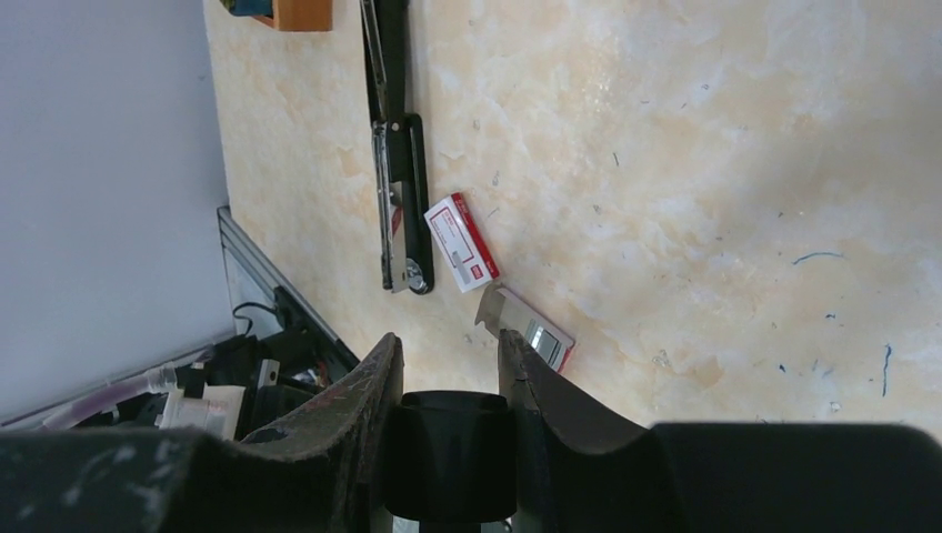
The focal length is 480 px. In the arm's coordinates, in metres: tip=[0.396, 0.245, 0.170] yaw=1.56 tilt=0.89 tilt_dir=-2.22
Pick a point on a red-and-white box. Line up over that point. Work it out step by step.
Red-and-white box: at (456, 233)
Going straight down, the gripper lands at: (667, 231)
Error right in the picture: about -0.151 m
Error up in the picture: about -0.035 m
Picture right, in the arm's axes = (cos(yaw), sin(yaw)) = (cos(1.56), sin(1.56)) = (0.011, 1.000)
Picture up, in the arm's axes = (-sin(yaw), cos(yaw)) = (-1.000, 0.011)
Move = error right * picture right + error up * picture up = -0.151 * (0.011, 1.000) + (-0.035) * (-1.000, 0.011) = (0.033, -0.151) m
New position = tip + move = (0.396, 0.245) + (0.033, -0.151) = (0.429, 0.094) m
Distance to move = sqrt(0.033^2 + (-0.151)^2) = 0.155 m
Already lined up (within 0.02 m)? 0.155 >= 0.02, so no
